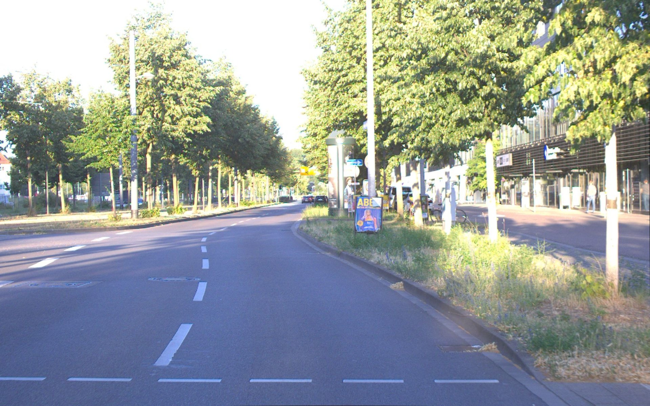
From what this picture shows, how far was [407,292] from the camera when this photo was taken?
17012mm

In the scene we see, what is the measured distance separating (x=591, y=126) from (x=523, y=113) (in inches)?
292

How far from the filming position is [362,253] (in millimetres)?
24109

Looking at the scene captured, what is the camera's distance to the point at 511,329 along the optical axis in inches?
429

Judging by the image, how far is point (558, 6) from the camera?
1305 centimetres

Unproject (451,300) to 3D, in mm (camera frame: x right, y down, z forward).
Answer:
(1573, 1230, 14186)

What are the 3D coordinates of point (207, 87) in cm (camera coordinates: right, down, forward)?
(-590, -564, 5899)

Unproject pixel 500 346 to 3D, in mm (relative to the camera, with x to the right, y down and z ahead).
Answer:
(1623, 1344, 10587)

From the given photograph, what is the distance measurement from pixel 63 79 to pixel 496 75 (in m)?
63.4

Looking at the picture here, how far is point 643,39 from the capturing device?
11530 mm

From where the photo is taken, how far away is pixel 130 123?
49.7m

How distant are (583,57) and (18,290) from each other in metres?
9.22

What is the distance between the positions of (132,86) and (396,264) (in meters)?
39.0

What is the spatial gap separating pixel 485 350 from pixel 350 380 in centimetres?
219

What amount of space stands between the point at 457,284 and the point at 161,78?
1731 inches

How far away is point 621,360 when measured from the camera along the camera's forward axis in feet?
30.6

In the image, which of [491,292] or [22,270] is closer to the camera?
[491,292]

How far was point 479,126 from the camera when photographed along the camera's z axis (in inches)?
850

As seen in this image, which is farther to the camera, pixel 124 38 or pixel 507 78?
pixel 124 38

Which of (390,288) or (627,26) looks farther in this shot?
(390,288)

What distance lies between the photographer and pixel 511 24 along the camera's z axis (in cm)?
2098

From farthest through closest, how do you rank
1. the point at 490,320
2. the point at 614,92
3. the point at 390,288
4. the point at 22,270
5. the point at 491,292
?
the point at 22,270, the point at 390,288, the point at 491,292, the point at 490,320, the point at 614,92

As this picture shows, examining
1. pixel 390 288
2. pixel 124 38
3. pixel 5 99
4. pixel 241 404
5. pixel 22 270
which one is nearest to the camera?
pixel 241 404
